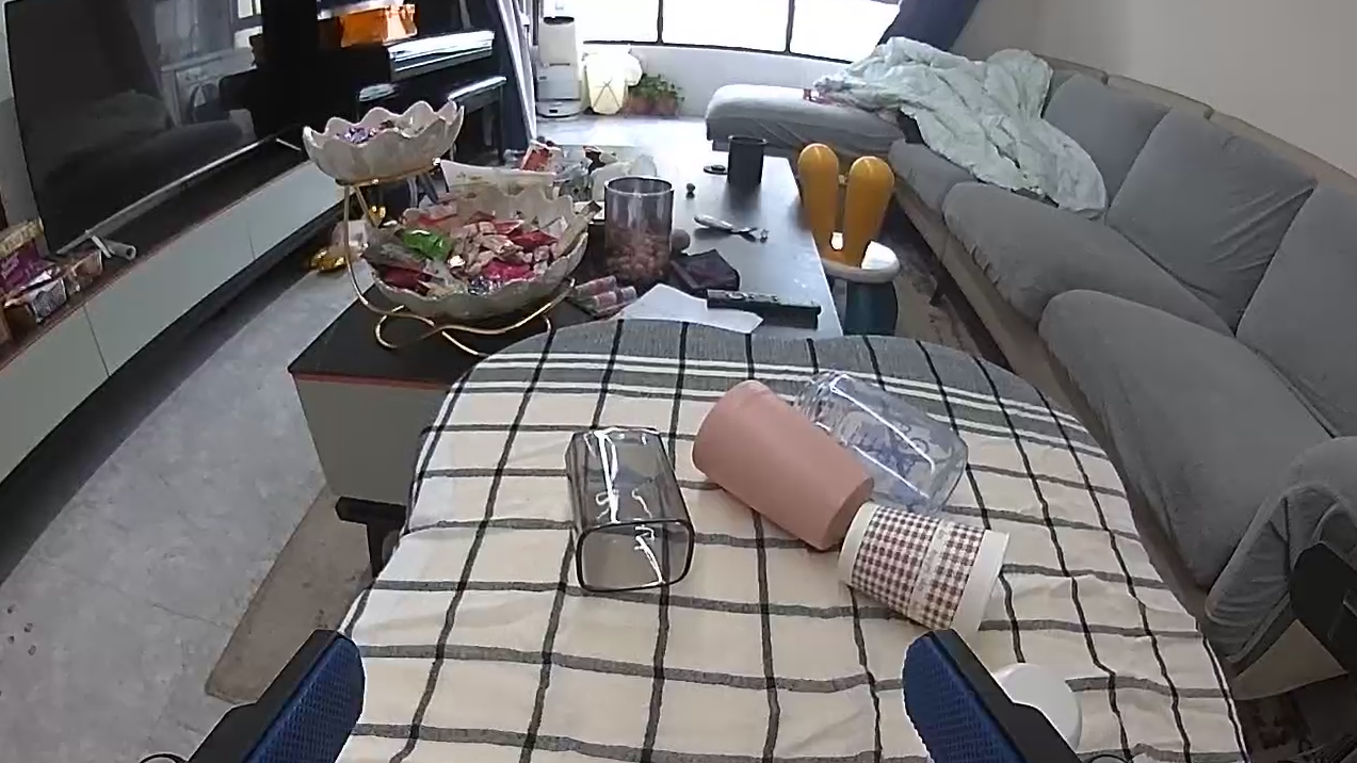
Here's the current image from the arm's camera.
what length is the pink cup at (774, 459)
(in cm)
About 11 centimeters, I think.

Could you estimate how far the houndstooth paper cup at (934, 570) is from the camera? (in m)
About 0.33 meters.

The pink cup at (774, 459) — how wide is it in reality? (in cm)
Probably around 7 centimeters.

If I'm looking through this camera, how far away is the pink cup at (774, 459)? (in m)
Looks like 0.41 meters.

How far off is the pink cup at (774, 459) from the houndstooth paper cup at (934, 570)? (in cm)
They're about 12 centimeters apart.

